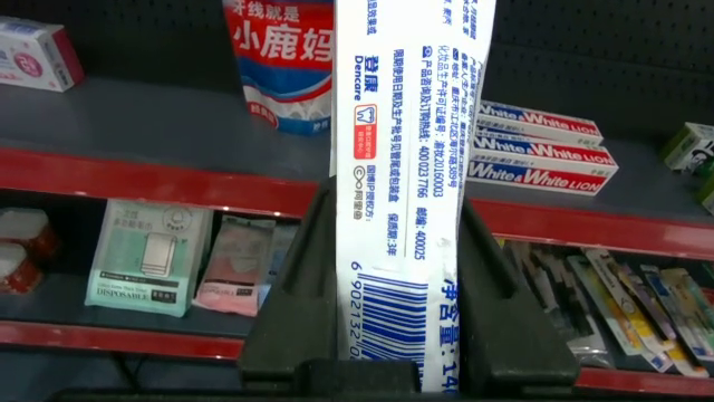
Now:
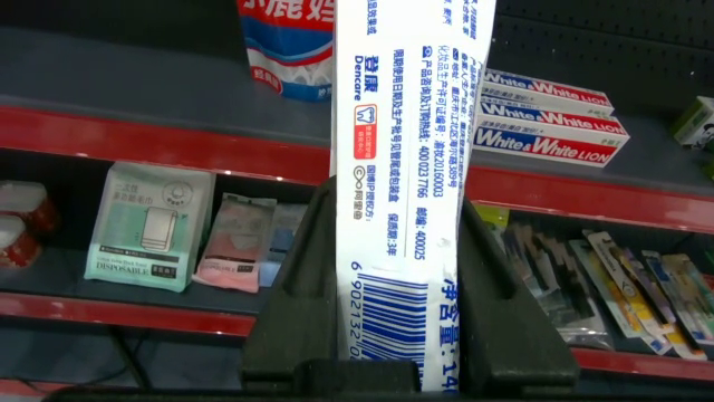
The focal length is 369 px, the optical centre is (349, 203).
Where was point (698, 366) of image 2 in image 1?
[700, 383]
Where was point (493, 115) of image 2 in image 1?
[484, 149]
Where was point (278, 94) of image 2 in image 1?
[274, 128]
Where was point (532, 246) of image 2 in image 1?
[530, 263]
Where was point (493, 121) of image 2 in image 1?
[484, 154]
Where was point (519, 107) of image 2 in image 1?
[509, 140]
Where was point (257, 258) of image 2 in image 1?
[256, 281]
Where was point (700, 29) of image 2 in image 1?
[686, 53]
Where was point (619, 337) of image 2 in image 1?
[620, 355]
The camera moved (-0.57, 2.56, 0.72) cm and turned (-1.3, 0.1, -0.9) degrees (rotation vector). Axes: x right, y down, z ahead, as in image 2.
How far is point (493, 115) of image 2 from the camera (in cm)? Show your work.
Match in image 1: (484, 149)
Lens distortion: small
Corrected for the turn = (484, 149) rotated by (1.3, -0.1, 0.9) degrees = (485, 143)
Disparity in y = 143 - 115 = 28 px
Pixels from centre = 143 - 203 = -60 px
Depth = (focal length * move down - pixels from centre * move ahead) / disparity = (369 * 2.56 - (-60) * 0.72) / 28 = (944.64 - (-43.2)) / 28 = 987.84 / 28 = 35.3 cm
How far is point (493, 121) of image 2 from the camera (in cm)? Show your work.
Match in image 1: (484, 154)
Lens distortion: small
Corrected for the turn = (484, 154) rotated by (1.3, -0.1, 0.9) degrees = (485, 148)
Disparity in y = 148 - 121 = 27 px
Pixels from centre = 148 - 203 = -55 px
Depth = (focal length * move down - pixels from centre * move ahead) / disparity = (369 * 2.56 - (-55) * 0.72) / 27 = (944.64 - (-39.6)) / 27 = 984.24 / 27 = 36.5 cm
